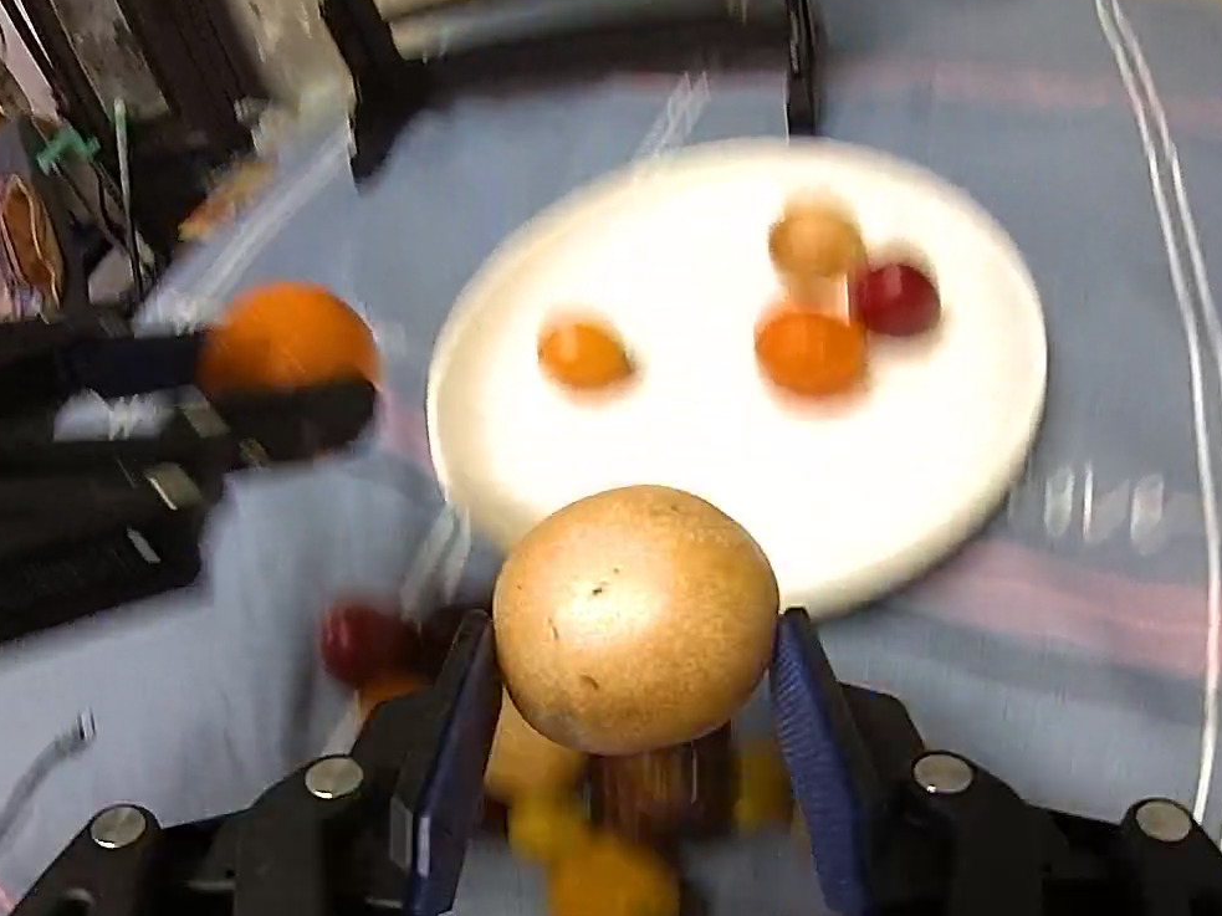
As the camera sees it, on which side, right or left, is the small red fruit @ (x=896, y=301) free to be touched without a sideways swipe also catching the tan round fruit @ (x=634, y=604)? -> right
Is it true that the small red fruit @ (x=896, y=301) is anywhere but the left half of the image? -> yes
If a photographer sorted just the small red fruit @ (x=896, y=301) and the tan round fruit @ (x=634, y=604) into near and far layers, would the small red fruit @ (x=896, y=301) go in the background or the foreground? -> the background
